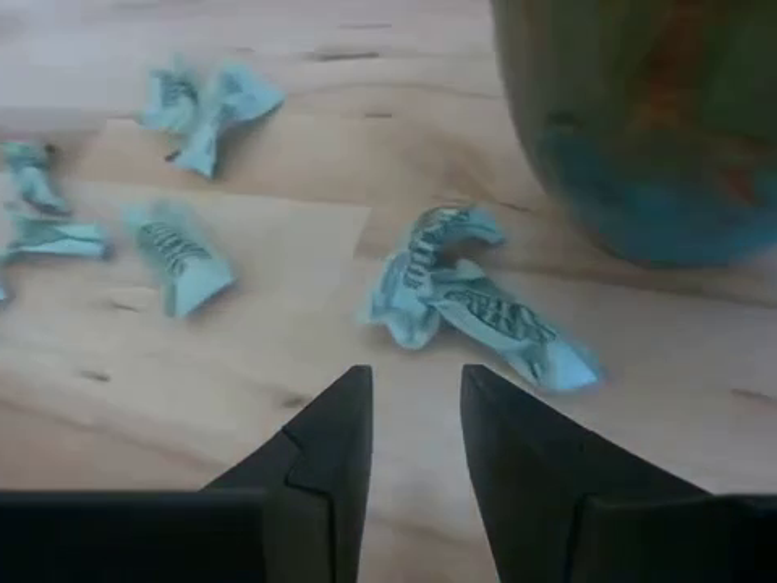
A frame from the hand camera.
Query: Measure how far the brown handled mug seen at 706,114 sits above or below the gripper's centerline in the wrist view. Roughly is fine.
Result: Up by 0.05m.
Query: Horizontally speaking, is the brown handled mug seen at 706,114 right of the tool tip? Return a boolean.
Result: True
